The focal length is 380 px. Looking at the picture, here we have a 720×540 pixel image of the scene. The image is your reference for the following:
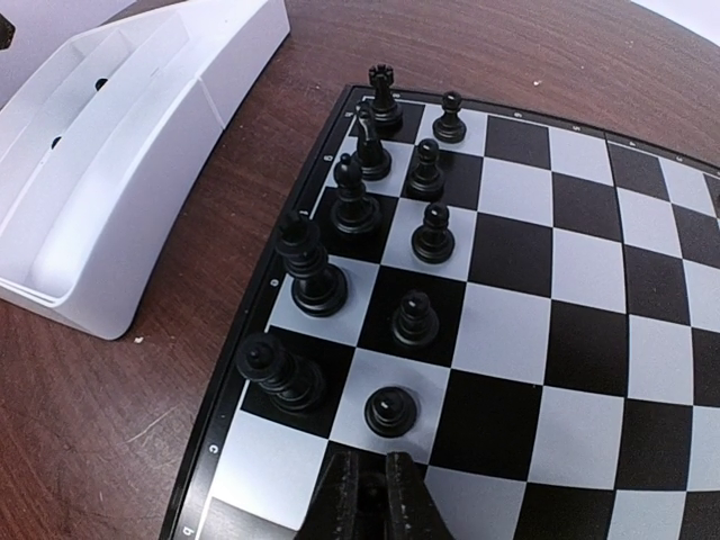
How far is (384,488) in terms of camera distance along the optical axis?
0.285ft

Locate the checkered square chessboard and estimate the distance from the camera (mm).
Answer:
[585,280], 126 mm

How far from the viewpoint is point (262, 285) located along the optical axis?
13.8 cm

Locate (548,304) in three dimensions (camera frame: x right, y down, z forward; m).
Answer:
(0.064, 0.013, 0.123)

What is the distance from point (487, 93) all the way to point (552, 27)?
136 millimetres

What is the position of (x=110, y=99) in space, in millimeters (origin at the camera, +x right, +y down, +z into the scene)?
(-184, -121, 215)

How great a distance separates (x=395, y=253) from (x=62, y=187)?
0.218 metres

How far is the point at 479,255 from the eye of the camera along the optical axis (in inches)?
5.32

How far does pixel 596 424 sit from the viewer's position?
3.99 inches

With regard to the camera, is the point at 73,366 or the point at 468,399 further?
the point at 73,366

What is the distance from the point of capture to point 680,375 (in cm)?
10.3

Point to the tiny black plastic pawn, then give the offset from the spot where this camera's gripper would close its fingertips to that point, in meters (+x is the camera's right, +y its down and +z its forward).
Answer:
(390, 408), offset (0.006, -0.014, 0.012)

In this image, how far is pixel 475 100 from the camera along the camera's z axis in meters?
0.178

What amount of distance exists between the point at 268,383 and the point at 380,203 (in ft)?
0.283

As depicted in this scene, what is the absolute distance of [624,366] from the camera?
4.28 inches

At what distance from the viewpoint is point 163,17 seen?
0.258 m

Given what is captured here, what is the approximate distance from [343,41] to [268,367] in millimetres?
253

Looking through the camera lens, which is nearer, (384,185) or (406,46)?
(384,185)

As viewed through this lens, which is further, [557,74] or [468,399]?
[557,74]
